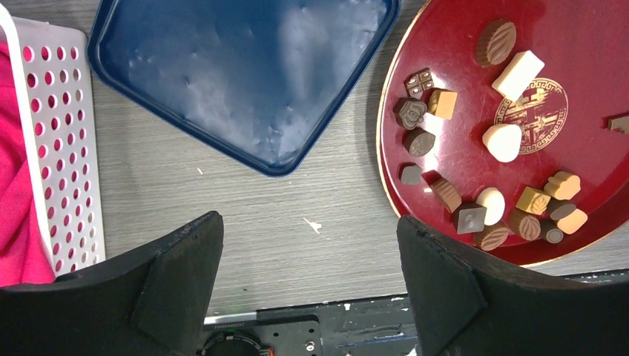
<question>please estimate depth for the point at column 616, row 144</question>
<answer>31.2 cm.</answer>
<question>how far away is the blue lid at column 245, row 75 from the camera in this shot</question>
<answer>26.3 cm.</answer>
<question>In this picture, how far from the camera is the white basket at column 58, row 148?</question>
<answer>22.3 cm.</answer>
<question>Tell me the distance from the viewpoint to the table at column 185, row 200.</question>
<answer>30.3 cm.</answer>
